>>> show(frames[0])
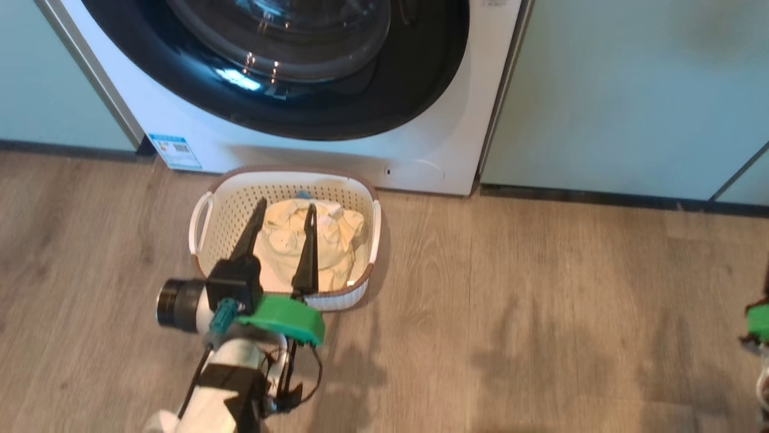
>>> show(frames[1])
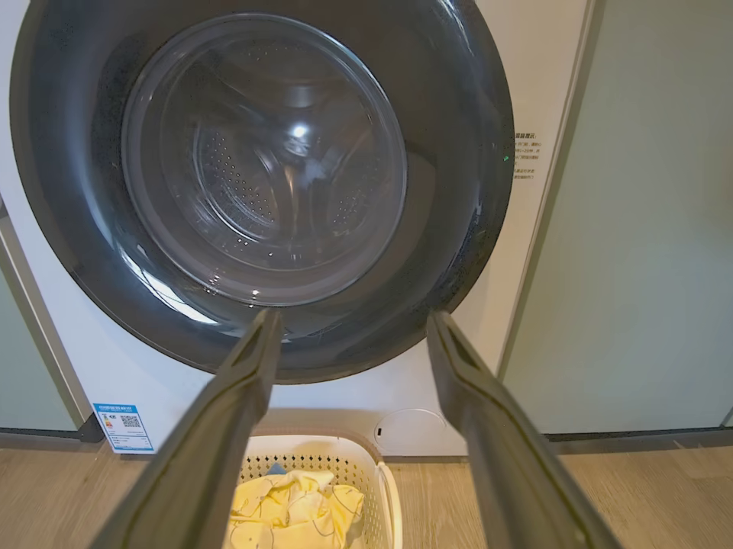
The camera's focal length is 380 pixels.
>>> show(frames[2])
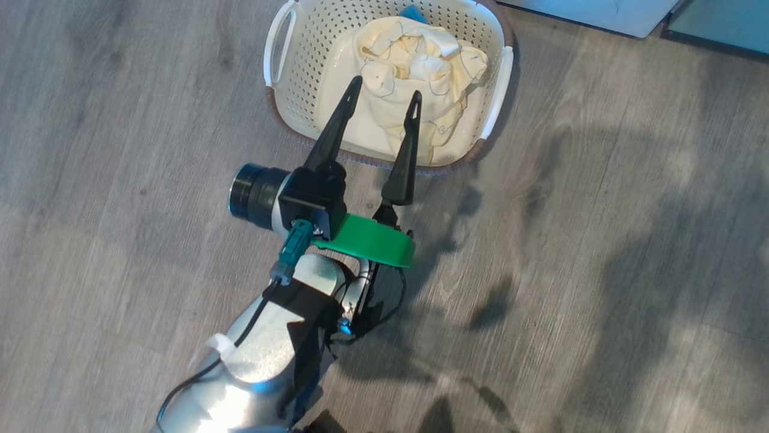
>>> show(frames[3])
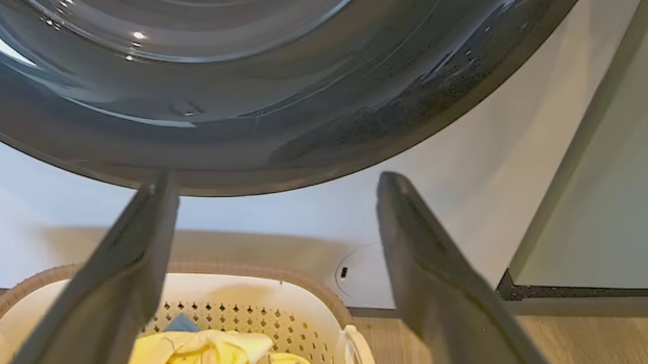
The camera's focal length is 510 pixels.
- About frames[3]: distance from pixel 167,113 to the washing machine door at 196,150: 34 millimetres
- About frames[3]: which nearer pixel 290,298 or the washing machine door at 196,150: The washing machine door at 196,150
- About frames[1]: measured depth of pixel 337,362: 457 millimetres
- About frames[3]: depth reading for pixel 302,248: 499 millimetres
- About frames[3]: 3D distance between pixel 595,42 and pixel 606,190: 155 millimetres
